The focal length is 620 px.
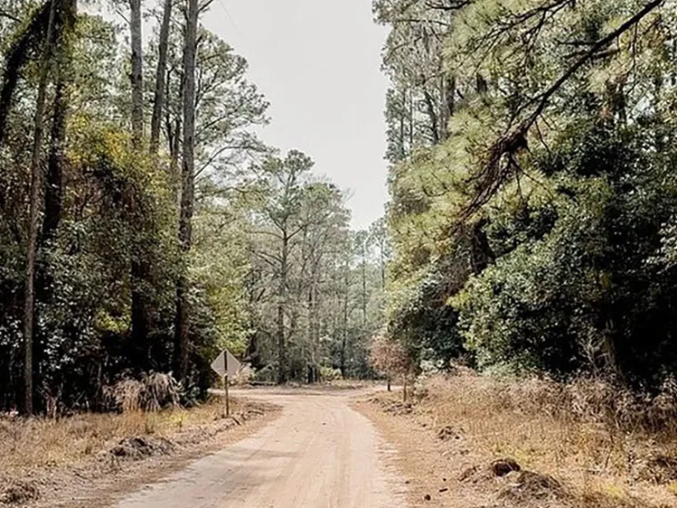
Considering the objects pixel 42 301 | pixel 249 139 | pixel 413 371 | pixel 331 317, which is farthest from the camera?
pixel 331 317

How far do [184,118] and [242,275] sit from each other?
34.8ft

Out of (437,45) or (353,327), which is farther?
(353,327)

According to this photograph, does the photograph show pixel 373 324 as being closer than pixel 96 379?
No

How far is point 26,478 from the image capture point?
6.48m

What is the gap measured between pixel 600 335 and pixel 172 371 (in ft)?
33.0

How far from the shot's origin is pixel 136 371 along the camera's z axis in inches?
607

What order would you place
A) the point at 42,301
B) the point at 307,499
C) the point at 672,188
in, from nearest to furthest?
1. the point at 307,499
2. the point at 672,188
3. the point at 42,301

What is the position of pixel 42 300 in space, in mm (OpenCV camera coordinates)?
(-6171, 970, 12988)

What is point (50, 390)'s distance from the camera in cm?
1316

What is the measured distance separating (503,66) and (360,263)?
178 feet

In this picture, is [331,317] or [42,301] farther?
[331,317]

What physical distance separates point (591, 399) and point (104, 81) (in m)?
11.9

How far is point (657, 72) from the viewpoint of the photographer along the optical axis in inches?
242

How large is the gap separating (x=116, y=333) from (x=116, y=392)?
2.96 meters

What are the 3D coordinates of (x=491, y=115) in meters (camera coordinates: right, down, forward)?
(1.50, -1.36, 6.02)

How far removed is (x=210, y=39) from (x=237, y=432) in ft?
54.6

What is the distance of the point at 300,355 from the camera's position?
4006cm

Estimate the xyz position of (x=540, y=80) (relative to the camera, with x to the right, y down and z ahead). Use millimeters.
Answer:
(1978, -1690, 5977)

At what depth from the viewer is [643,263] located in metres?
10.8

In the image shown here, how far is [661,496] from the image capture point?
6.00 m

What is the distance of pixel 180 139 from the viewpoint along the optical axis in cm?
2458

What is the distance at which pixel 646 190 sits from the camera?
11410 millimetres
